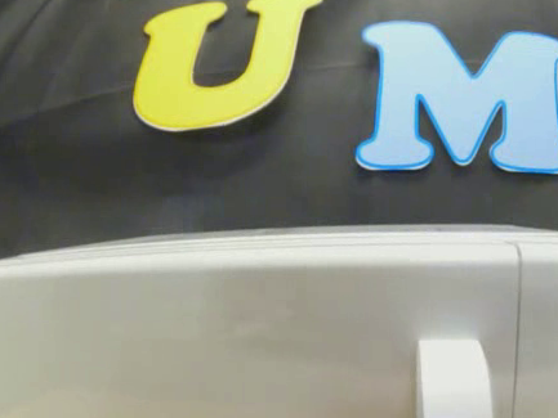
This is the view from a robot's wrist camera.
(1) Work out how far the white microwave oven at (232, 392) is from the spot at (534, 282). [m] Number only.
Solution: 0.123
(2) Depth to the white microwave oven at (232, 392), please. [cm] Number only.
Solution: 14.7
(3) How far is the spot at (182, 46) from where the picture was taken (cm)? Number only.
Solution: 72.9
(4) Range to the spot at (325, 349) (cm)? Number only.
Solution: 13.7
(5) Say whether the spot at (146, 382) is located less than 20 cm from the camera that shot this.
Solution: yes
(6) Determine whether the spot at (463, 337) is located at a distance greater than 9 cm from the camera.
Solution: yes
